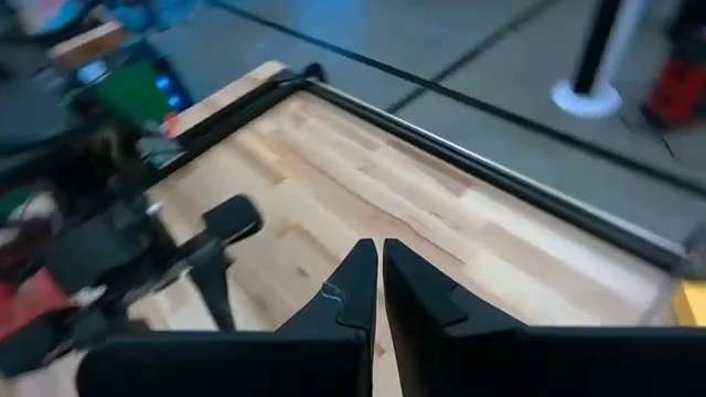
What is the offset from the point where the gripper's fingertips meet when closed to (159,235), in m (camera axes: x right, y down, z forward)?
(-0.151, 0.010, 0.150)

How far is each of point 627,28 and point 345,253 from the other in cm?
170.6

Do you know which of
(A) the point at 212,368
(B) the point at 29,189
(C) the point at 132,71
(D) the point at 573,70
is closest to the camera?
(A) the point at 212,368

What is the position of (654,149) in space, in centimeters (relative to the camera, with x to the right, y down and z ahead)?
(133.2, -20.6, 156.0)

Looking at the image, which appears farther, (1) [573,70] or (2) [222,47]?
(2) [222,47]

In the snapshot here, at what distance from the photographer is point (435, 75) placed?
2.25 meters

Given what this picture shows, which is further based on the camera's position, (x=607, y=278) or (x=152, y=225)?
(x=607, y=278)

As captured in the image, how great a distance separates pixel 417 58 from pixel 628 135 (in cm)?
130.9

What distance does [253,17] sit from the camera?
3536 mm

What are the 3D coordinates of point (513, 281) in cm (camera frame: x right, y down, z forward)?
(18.9, 10.0, 41.8)

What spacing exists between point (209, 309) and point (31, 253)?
0.54 m

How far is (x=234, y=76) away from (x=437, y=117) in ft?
5.51

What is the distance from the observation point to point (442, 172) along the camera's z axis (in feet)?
1.81

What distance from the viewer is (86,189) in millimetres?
247

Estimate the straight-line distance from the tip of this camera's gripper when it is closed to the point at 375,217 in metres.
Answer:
0.41

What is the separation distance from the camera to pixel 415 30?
269.5cm

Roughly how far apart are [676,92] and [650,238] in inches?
61.36

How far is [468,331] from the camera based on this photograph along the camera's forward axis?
57mm

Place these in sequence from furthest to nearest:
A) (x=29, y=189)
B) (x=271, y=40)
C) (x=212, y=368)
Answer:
(x=271, y=40) > (x=29, y=189) > (x=212, y=368)

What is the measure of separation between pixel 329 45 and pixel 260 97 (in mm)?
2251

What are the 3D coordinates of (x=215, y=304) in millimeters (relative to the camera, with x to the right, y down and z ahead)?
(-100, 80, 263)

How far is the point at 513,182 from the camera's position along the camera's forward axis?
19.53 inches

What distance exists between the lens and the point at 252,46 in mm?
3071

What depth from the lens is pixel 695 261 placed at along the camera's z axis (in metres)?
0.37

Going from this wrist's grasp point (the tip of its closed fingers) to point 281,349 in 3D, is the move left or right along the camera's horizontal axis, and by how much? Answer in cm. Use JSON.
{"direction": "left", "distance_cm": 1.7}

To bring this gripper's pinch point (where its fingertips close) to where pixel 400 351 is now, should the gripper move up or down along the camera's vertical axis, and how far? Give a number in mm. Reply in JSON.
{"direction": "down", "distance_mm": 18}

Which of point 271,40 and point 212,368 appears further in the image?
point 271,40
